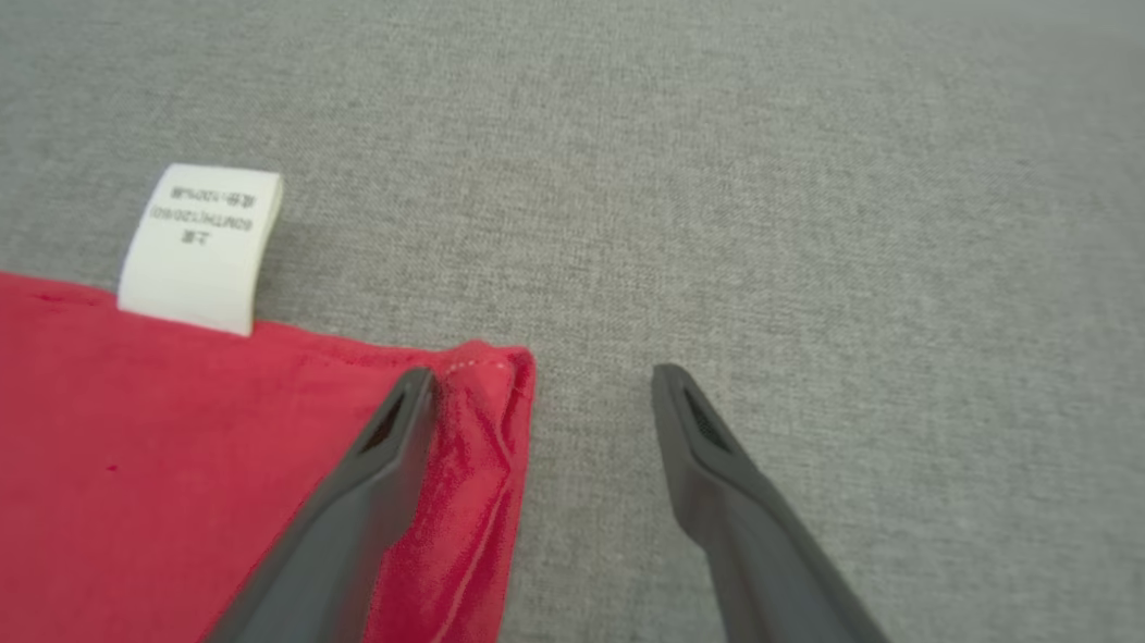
Would the label go between two walls 6cm apart?
A. Yes B. No
A. Yes
Quick one: depth of the label?
A. 10cm B. 21cm
A. 10cm
